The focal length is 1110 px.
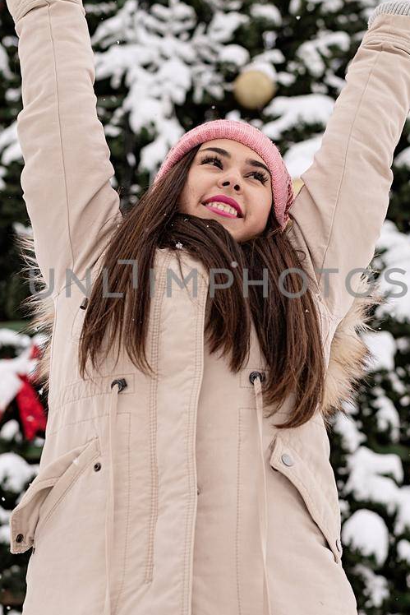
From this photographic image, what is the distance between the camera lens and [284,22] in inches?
137

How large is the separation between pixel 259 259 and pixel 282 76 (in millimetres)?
1878

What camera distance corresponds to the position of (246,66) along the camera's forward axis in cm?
334

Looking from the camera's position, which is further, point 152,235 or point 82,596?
point 152,235

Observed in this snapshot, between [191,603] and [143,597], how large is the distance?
0.19ft

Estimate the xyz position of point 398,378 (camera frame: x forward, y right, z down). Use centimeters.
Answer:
(308, 54, 20)

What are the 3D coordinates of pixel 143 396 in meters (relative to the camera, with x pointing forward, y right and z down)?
(1.41, -0.08, 0.11)

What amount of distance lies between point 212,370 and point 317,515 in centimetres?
23

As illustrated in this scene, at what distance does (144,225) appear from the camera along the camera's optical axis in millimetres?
1557

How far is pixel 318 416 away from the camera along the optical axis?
154 centimetres

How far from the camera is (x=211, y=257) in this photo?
4.96 feet

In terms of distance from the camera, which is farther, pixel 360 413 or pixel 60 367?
pixel 360 413

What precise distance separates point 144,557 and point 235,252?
0.45 metres

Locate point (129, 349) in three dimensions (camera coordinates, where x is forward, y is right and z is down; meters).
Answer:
(1.43, -0.10, 0.05)

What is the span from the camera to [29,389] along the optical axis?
3.05 metres

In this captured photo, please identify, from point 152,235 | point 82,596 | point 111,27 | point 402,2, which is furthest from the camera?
point 111,27

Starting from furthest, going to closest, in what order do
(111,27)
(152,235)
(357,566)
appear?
(111,27) > (357,566) > (152,235)

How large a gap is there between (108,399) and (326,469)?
33 cm

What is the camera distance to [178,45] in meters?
3.36

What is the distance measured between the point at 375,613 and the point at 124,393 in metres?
1.62

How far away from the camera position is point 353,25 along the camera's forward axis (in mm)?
3433

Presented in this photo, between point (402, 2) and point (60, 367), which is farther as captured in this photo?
point (402, 2)

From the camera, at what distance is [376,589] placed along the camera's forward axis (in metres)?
2.82
